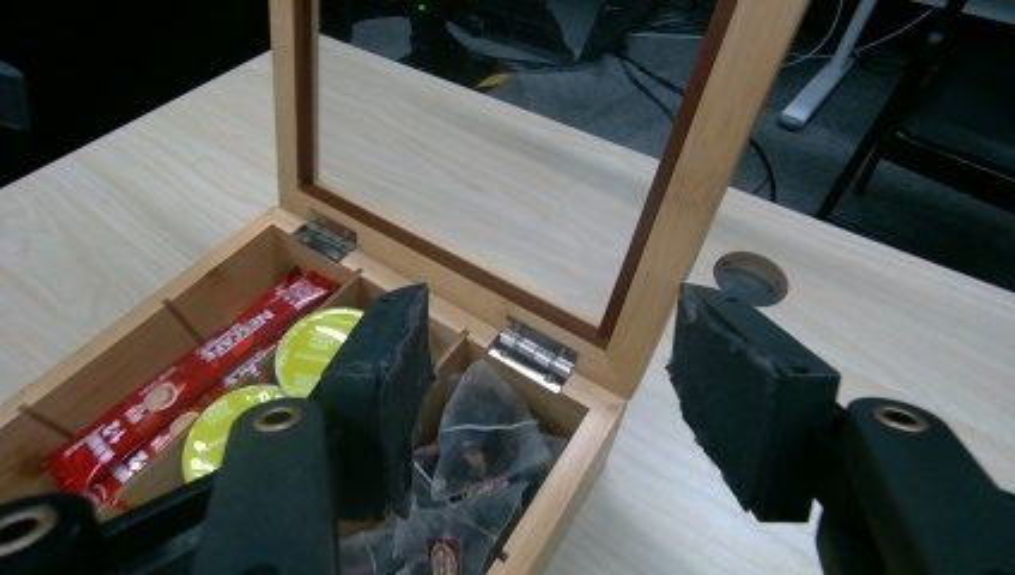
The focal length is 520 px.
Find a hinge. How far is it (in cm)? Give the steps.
Pixel: (539, 358)
Endpoints: (498, 333), (569, 374)
Size in the image = √((569 − 498)² + (374 − 333)²) = 82 px
Real size ≈ 3.8 cm
Distance from the camera = focal length × real size / size in the image = 520 × 3.8 / 82 = 24.1 cm
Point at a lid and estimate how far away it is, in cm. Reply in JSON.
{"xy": [515, 212], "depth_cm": 23.4}
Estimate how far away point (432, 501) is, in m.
0.211
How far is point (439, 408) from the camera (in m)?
0.244
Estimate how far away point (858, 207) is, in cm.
129.9
